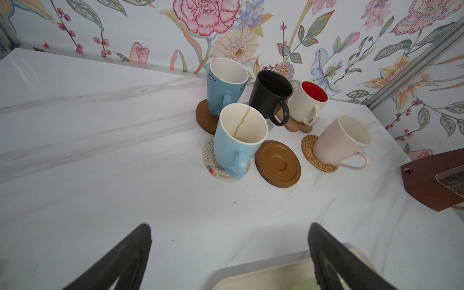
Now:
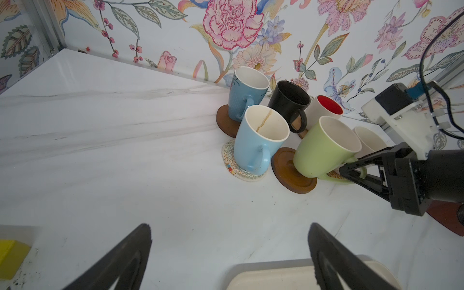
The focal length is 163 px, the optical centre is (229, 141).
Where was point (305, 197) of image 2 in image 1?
[289, 190]
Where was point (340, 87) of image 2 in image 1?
[327, 68]
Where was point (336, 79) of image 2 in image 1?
[322, 61]
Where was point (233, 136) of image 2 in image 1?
[213, 135]
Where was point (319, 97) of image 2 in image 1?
[303, 84]
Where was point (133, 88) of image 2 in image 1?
[101, 90]
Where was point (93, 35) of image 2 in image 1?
[49, 29]
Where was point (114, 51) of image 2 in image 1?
[78, 46]
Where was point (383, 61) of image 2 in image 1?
[370, 39]
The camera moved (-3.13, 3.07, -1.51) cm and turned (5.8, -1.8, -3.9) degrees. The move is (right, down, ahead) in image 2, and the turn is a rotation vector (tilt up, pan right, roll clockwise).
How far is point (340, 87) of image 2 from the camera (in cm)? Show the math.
Same point in image 1: (327, 68)
Lens distortion: small, but non-square pixels can throw off triangulation
Depth by eye ≈ 60.9 cm
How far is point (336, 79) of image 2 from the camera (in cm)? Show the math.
Same point in image 1: (322, 61)
Lens distortion: small, but non-square pixels can throw off triangulation
Depth by eye ≈ 58.6 cm
